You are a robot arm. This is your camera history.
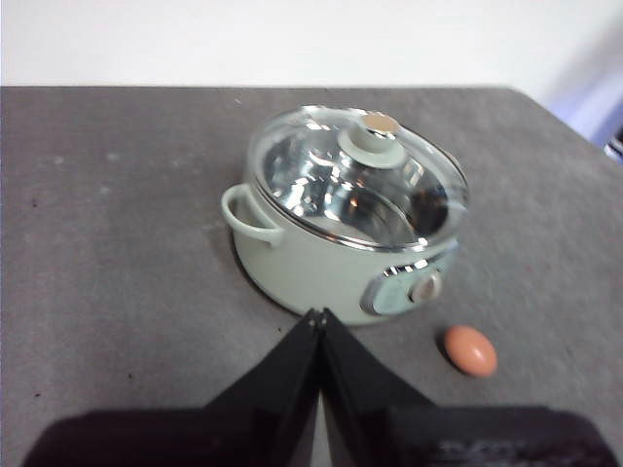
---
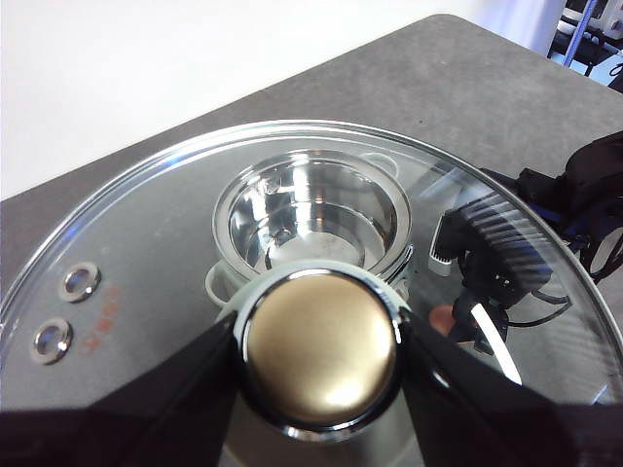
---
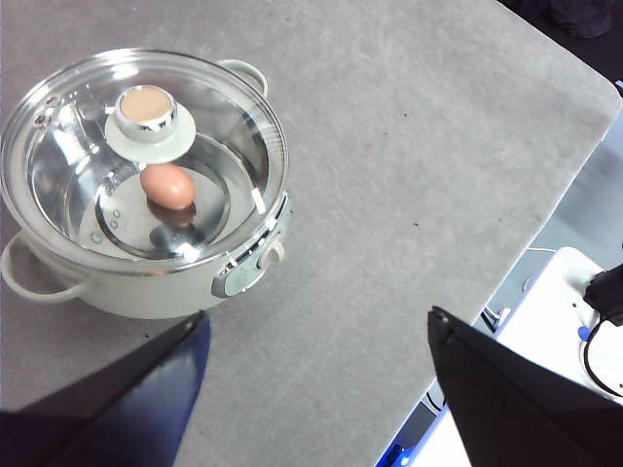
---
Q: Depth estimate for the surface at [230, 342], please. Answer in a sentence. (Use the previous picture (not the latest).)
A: From the lens, the surface at [230, 342] is about 110 mm away.
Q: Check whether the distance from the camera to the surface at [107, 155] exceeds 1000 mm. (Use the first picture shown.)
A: no
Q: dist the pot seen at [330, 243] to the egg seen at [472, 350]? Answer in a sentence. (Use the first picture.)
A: The estimated distance from the egg seen at [472, 350] to the pot seen at [330, 243] is 206 mm.
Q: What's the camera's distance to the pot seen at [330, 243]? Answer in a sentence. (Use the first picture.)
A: The scene depth at the pot seen at [330, 243] is 380 mm.
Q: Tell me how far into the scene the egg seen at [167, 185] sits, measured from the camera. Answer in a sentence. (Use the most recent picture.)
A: Measured from the camera, the egg seen at [167, 185] is 437 mm away.
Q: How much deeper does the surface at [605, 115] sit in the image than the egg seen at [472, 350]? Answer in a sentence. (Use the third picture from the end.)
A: The surface at [605, 115] is more remote from the camera than the egg seen at [472, 350] by 983 mm.
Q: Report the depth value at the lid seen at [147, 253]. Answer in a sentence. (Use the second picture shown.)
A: The distance from the camera to the lid seen at [147, 253] is 198 mm.
